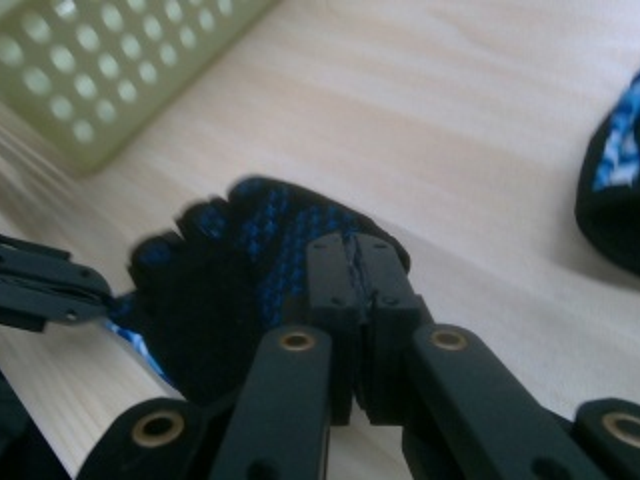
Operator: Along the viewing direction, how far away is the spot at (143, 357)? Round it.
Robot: 16 cm
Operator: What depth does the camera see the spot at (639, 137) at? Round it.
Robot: 14 cm
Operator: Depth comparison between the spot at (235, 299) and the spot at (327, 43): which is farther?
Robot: the spot at (327, 43)
